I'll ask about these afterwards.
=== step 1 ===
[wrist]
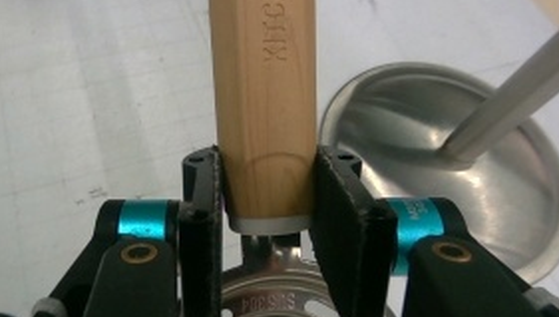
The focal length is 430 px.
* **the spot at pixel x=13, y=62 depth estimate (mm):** 239
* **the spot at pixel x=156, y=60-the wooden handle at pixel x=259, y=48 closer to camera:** wooden handle at pixel x=259, y=48
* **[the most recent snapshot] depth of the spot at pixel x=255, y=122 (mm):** 82
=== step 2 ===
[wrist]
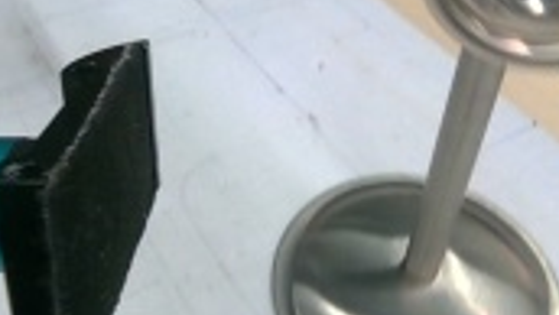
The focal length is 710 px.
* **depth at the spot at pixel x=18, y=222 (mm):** 71
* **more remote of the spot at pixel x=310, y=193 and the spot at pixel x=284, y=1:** spot at pixel x=284, y=1
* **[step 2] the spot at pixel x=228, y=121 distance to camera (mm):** 448
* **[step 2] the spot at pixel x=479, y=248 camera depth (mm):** 376
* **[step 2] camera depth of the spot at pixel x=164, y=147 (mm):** 431
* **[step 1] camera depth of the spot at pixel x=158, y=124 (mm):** 237
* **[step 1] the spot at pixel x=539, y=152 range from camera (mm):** 272
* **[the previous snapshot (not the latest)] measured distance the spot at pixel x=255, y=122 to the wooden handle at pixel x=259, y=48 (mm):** 14
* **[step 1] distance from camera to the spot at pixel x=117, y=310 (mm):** 51
